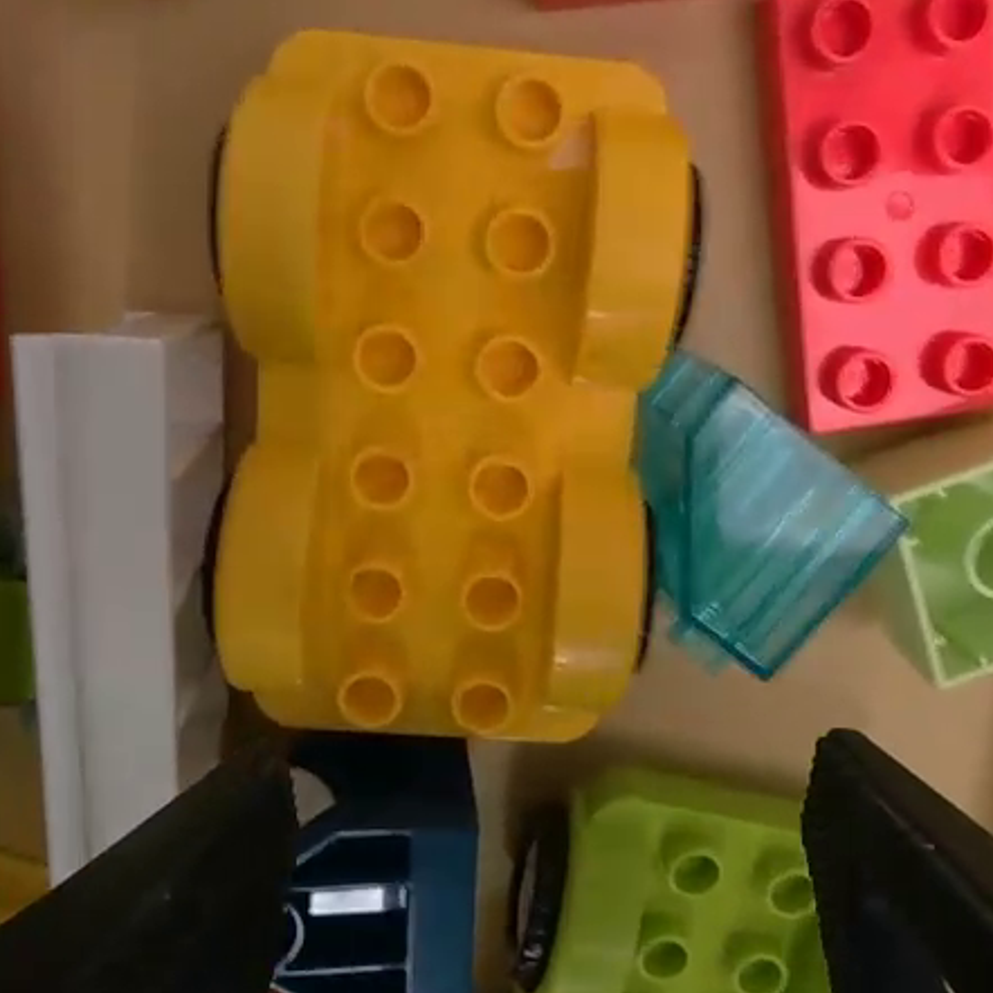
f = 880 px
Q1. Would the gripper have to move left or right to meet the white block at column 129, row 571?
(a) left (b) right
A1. a

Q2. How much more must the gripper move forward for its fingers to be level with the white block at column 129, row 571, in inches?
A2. 0.7 in

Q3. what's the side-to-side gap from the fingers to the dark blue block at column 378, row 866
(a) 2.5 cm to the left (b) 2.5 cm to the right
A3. a

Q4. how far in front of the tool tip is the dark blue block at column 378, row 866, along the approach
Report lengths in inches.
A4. 0.6 in

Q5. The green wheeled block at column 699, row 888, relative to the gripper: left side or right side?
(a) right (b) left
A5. a

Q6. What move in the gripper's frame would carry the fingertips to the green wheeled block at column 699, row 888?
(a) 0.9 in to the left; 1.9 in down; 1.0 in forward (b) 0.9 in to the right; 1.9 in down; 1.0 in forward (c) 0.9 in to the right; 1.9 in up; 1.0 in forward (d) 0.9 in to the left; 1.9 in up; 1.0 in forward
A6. b

